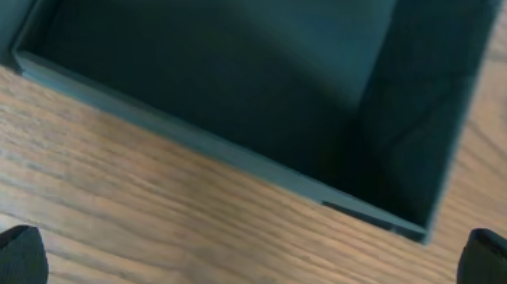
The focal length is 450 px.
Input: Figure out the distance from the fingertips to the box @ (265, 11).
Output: about 17.6 cm
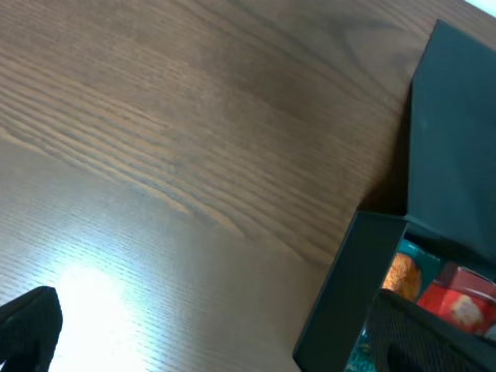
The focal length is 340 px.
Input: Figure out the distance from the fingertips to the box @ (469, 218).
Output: about 33.8 cm
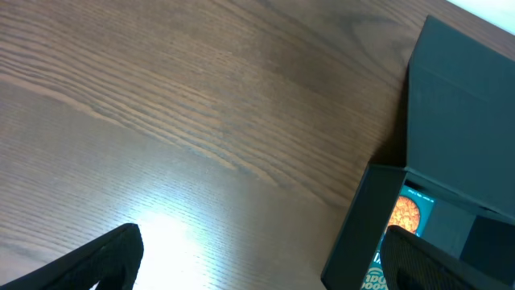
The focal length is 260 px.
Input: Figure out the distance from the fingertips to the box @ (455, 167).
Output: about 33.3 cm
